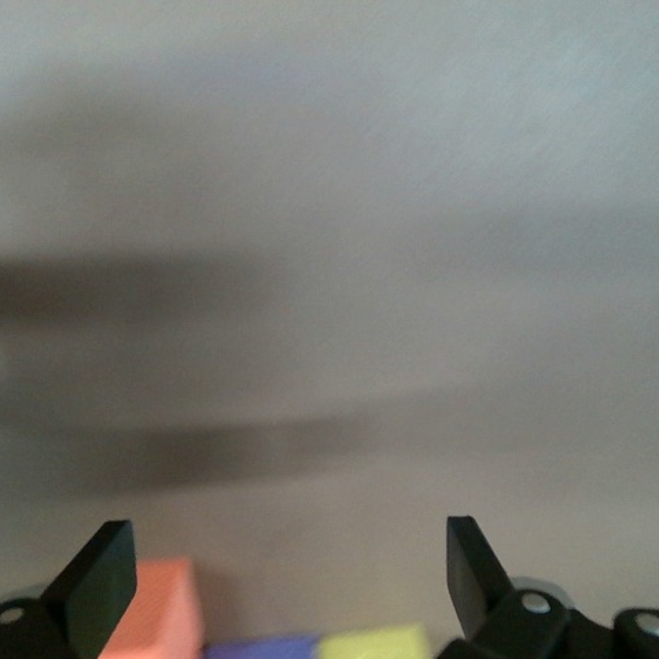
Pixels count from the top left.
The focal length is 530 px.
What's the left-right separation from the fingertips to the orange block at (161,625)?
Answer:
left by 0.065 m
Teleop check — nudging the hand 0.05 m forward, would it still be short of the orange block at (161,625)?
Answer:
yes
